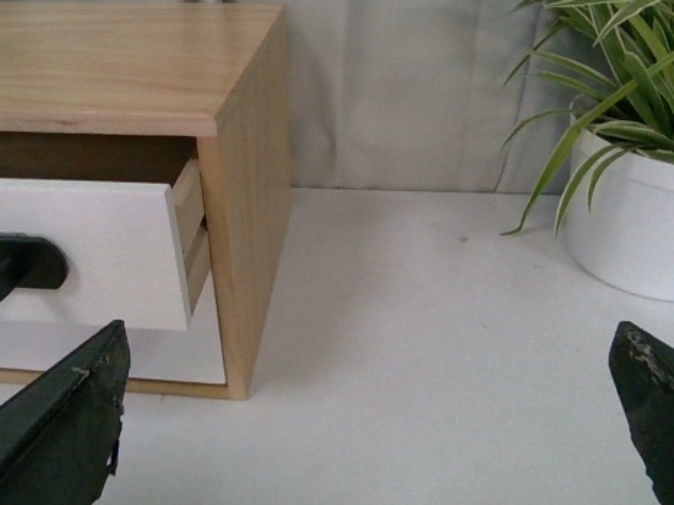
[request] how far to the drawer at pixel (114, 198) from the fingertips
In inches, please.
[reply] 6.9
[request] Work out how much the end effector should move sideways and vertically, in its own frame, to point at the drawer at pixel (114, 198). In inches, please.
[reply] 3.6 to the left, then 2.1 down
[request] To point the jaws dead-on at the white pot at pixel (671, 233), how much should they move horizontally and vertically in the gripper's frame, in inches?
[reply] 10.8 to the right, then 6.8 down
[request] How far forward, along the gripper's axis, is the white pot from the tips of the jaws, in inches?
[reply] 11.9
